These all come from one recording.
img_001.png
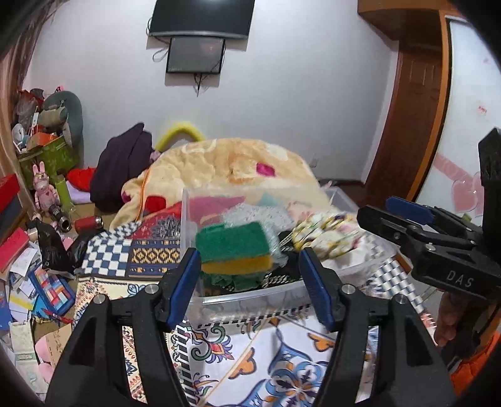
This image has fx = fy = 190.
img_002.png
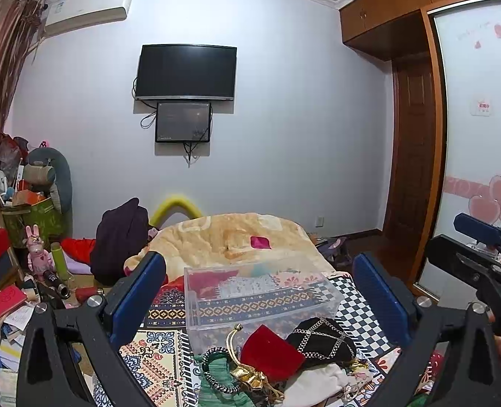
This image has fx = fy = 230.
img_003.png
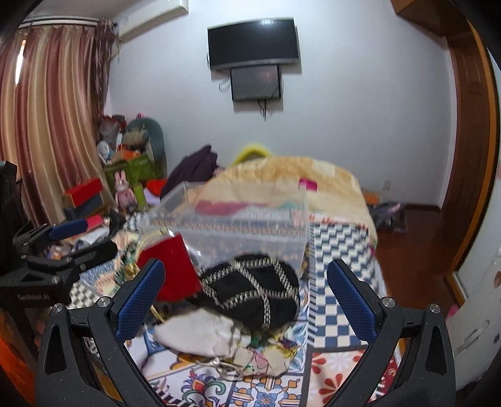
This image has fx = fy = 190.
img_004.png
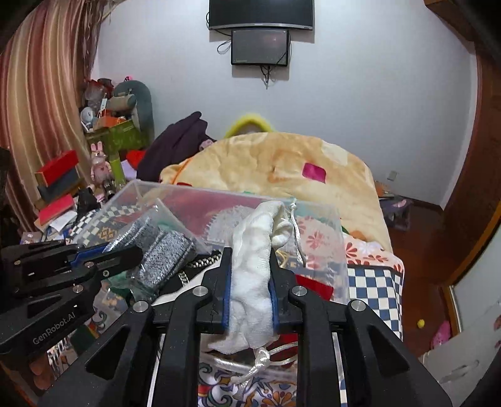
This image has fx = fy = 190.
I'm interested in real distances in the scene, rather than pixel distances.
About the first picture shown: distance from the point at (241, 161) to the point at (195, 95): 902 mm.
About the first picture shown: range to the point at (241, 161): 769 mm.
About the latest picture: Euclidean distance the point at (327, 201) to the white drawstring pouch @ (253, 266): 483 mm.
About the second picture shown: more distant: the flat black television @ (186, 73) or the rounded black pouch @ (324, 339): The flat black television.
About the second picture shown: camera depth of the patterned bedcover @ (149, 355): 280 mm.
